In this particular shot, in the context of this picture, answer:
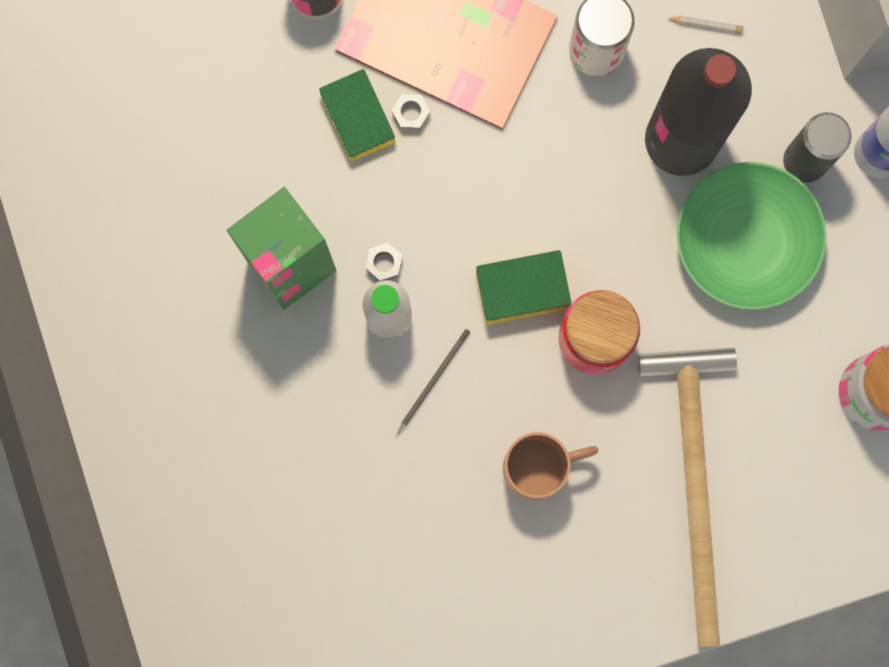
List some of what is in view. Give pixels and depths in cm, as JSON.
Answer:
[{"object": "can", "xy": [601, 36], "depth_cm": 207.6}, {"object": "bowl", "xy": [751, 235], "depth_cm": 216.8}]

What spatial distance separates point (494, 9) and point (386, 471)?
0.555 m

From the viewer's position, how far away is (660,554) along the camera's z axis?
212.7 cm

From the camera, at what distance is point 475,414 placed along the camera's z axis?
214.7 cm

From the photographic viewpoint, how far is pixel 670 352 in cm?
213.6

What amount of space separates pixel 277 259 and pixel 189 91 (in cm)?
33.9

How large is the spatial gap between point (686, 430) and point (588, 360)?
0.153 metres

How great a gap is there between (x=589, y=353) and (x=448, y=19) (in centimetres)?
44.4

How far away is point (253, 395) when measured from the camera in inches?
84.65

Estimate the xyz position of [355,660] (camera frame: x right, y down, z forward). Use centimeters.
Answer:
(-10.1, 36.9, 211.3)

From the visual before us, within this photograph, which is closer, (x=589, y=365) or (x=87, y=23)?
(x=589, y=365)

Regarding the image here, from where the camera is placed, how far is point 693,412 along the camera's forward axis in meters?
2.122

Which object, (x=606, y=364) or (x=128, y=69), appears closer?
(x=606, y=364)

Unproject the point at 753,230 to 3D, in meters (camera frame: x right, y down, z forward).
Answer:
(0.358, -0.119, 2.169)

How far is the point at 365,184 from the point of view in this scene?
2180mm

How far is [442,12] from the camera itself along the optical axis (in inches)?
86.37

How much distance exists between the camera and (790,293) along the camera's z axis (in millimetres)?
2129
